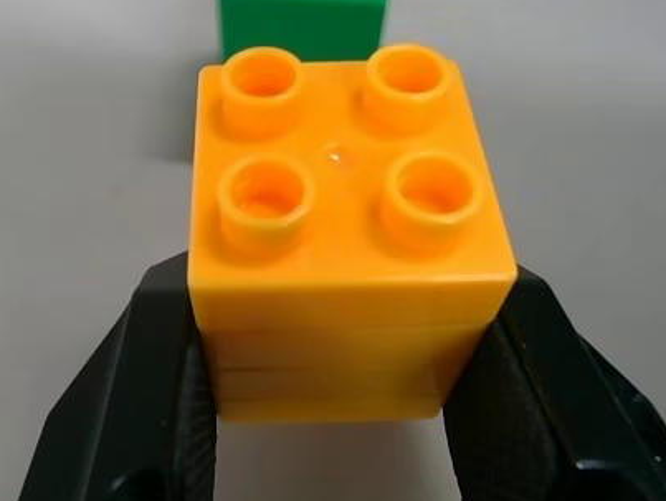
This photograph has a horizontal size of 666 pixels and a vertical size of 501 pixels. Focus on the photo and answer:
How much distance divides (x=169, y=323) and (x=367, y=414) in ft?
0.101

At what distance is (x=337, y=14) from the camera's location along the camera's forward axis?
0.397 ft

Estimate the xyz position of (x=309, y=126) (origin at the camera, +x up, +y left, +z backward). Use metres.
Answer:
(0.015, 0.003, -0.080)

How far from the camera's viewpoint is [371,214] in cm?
7.3

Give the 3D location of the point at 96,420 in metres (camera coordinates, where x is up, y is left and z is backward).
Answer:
(-0.017, 0.023, -0.062)

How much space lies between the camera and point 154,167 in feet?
0.432

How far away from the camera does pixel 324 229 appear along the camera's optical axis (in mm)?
72

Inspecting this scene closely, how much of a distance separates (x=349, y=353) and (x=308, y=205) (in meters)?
0.020

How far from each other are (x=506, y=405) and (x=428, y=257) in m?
0.018

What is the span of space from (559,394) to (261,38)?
8.8 centimetres

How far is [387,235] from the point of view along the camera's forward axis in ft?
0.234

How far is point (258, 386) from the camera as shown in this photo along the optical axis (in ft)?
0.269

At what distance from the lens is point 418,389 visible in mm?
84

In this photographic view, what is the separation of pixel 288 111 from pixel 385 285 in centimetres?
2.4

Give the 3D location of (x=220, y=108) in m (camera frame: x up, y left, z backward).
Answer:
(0.018, 0.014, -0.082)

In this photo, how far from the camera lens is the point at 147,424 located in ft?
0.197

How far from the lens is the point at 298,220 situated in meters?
0.067
